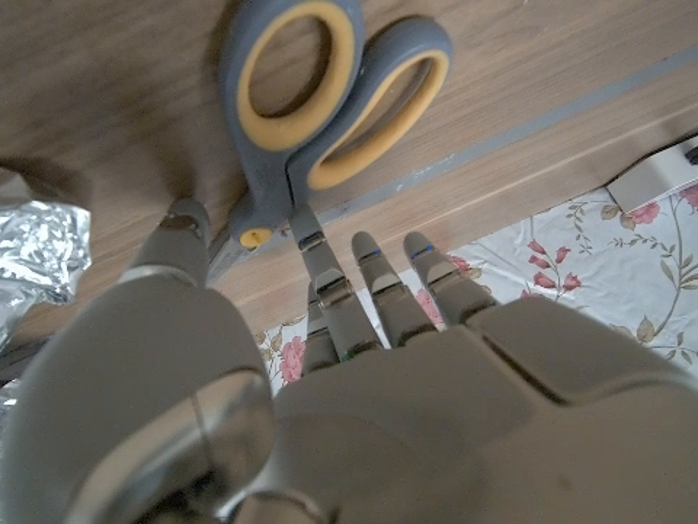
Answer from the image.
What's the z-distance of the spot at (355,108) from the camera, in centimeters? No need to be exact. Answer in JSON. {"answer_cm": 12}
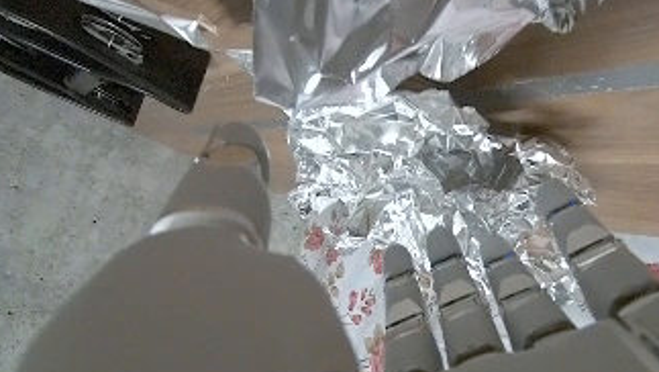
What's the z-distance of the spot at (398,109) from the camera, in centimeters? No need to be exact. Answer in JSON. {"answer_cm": 33}
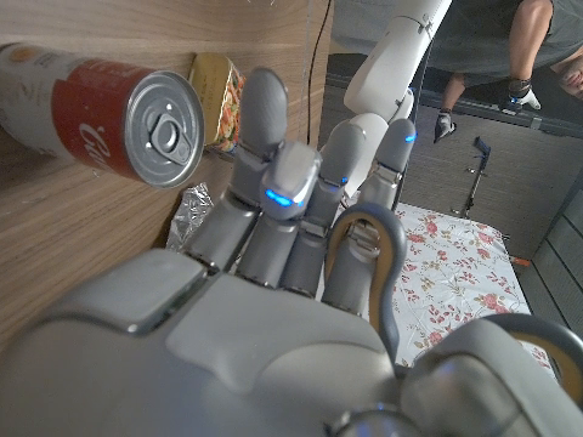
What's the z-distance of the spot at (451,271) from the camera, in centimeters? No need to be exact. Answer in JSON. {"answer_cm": 96}
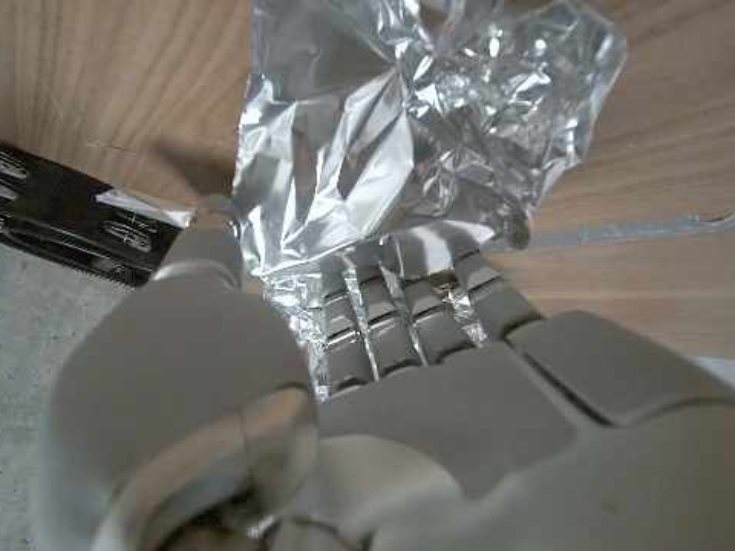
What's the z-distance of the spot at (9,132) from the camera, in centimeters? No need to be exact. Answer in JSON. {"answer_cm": 23}
